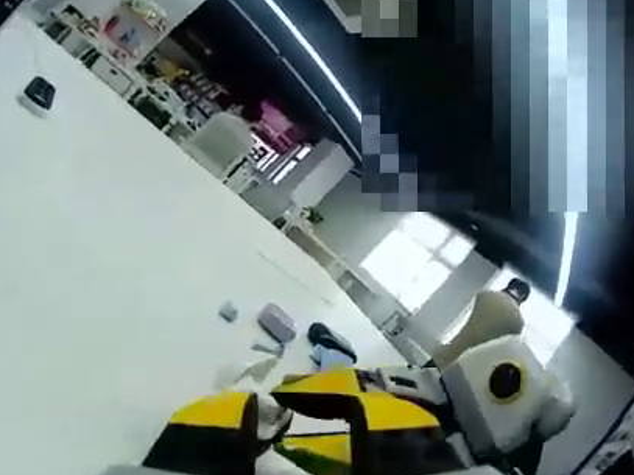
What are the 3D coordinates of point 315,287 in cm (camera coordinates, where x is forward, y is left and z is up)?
(88.2, 0.4, -13.5)

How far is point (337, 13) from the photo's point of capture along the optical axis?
2.462m

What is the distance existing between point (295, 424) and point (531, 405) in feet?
0.578

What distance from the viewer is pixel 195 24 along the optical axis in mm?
4612

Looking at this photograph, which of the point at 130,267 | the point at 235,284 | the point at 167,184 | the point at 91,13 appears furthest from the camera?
the point at 91,13

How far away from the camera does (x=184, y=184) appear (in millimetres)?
626

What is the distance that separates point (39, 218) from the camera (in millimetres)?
165

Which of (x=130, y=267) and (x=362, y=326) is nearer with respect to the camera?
(x=130, y=267)

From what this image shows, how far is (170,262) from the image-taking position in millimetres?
299

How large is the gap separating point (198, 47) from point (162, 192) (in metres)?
5.809

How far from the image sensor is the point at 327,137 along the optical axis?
6.086 m

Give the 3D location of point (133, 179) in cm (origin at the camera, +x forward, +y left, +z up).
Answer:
(39.0, 24.8, 7.9)

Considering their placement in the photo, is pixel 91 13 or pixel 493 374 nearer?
pixel 493 374

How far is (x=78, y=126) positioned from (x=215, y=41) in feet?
19.165

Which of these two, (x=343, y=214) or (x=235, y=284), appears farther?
(x=343, y=214)

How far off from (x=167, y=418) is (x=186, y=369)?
0.164 feet

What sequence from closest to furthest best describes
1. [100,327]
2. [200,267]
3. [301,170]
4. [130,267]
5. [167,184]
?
1. [100,327]
2. [130,267]
3. [200,267]
4. [167,184]
5. [301,170]

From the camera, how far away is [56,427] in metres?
0.081

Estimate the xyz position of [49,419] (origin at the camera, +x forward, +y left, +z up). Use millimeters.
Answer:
(80, 103, -72)

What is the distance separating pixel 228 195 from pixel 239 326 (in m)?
0.766

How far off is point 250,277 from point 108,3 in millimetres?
5154

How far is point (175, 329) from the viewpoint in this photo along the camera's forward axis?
0.713 feet

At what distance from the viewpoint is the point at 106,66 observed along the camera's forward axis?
6.553ft
